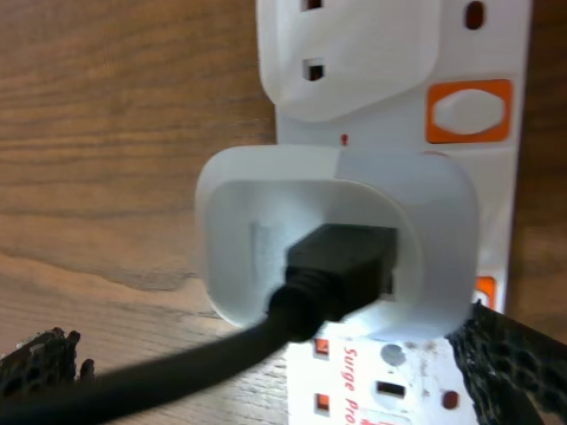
How far does the camera sit from the orange rocker switch at pixel (471, 112)? Around 105 mm
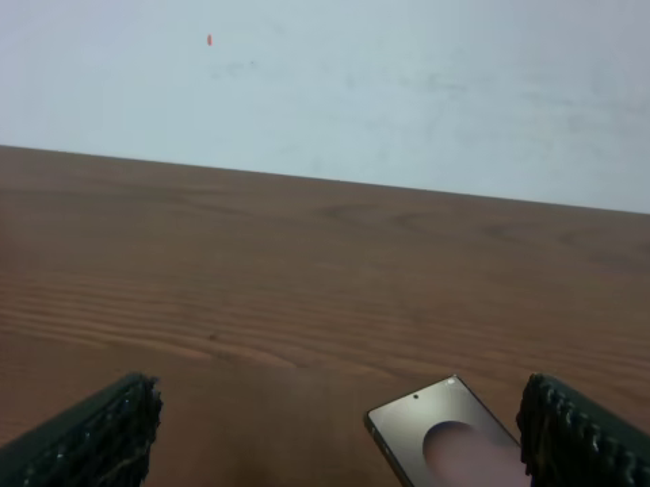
How far does the camera sit from point (618, 460)? Around 65 mm
